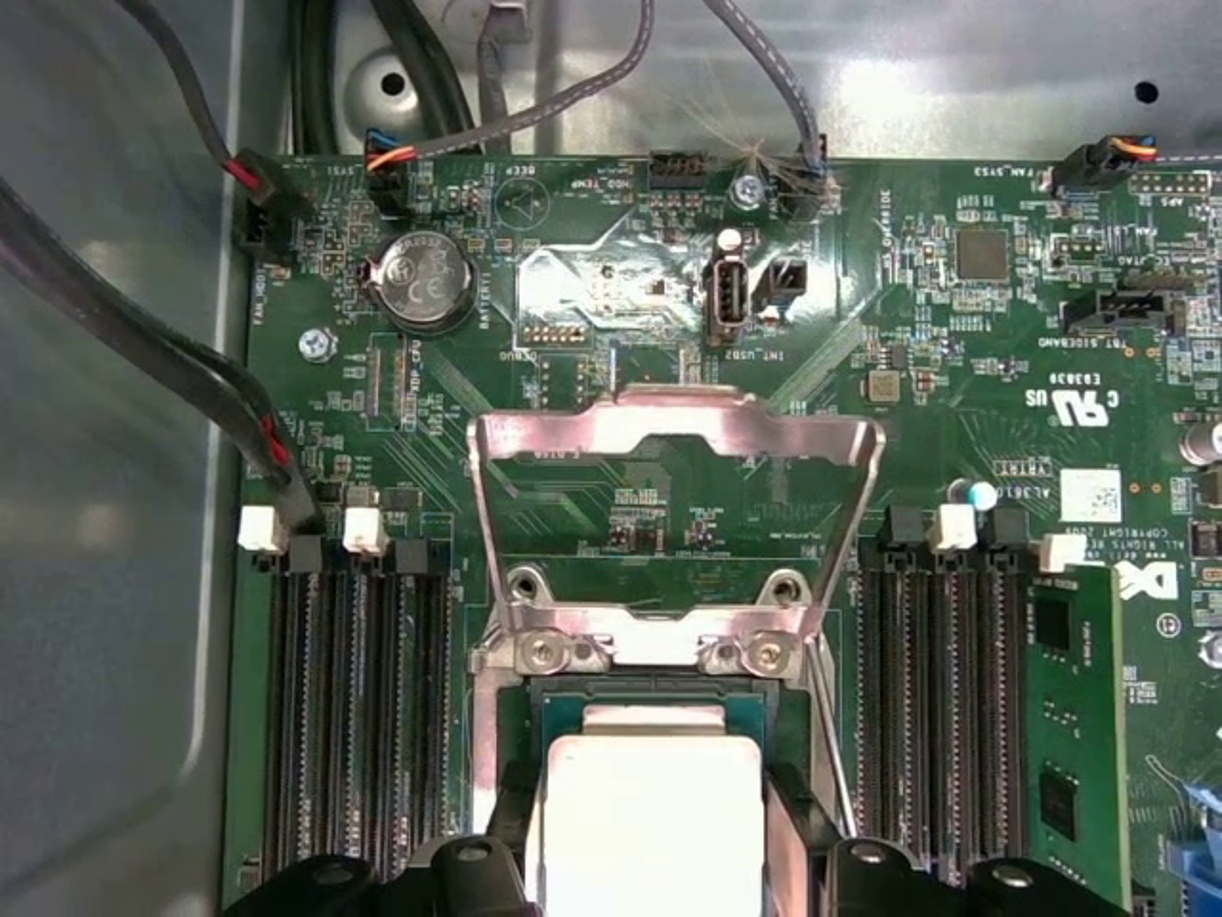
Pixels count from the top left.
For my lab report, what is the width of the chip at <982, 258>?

0.011 m

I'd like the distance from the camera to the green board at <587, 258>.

0.167 m

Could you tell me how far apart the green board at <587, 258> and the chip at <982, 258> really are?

0.088 m

